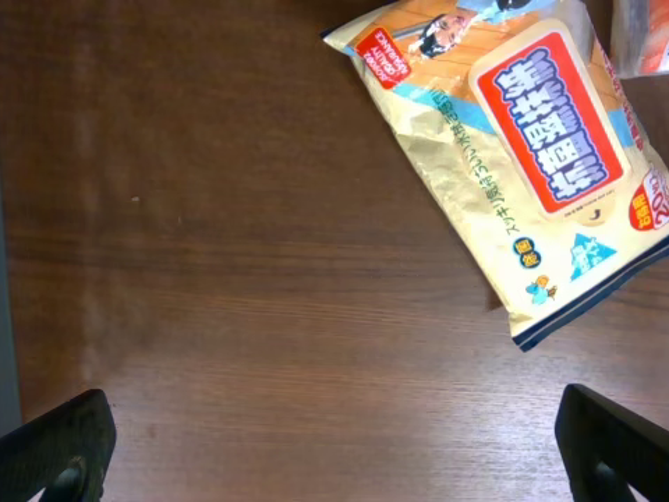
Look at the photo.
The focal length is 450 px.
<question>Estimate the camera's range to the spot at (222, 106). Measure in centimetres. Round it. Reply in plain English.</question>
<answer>26 cm from the camera.</answer>
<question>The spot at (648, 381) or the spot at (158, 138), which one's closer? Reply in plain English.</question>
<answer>I'd say the spot at (158, 138).</answer>
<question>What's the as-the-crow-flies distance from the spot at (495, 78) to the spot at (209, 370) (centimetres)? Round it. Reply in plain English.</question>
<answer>Somewhere around 24 cm.</answer>
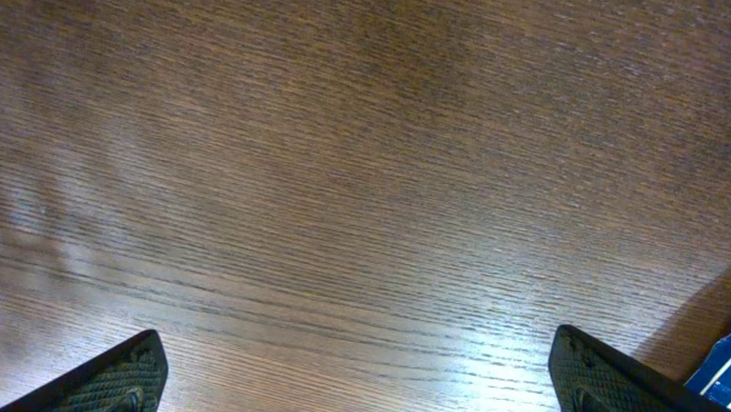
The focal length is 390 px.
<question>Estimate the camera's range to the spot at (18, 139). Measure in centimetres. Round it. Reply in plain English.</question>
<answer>14 cm from the camera.</answer>
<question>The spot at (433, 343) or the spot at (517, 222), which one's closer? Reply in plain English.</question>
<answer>I'd say the spot at (517, 222).</answer>
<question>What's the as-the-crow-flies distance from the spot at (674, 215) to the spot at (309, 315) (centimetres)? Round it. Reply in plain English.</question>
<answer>Somewhere around 14 cm.</answer>
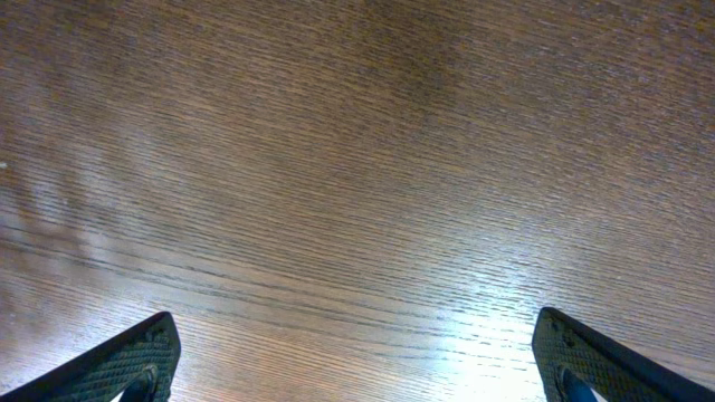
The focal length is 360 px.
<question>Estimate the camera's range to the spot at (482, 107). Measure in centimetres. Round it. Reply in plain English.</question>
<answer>13 cm from the camera.</answer>
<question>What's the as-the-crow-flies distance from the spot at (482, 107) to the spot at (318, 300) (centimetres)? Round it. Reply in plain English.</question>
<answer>Somewhere around 11 cm.</answer>
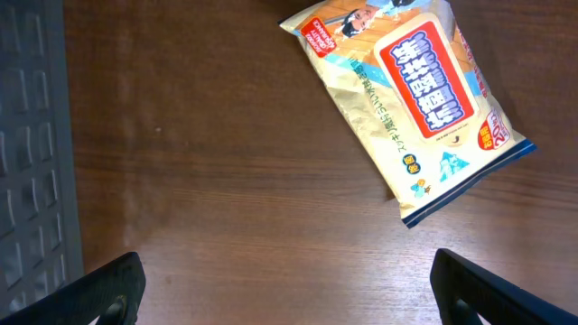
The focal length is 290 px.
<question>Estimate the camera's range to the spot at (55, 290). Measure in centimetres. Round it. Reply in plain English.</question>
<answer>25 cm from the camera.</answer>
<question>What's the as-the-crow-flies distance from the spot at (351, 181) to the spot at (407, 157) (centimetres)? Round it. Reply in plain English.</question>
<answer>Somewhere around 6 cm.</answer>
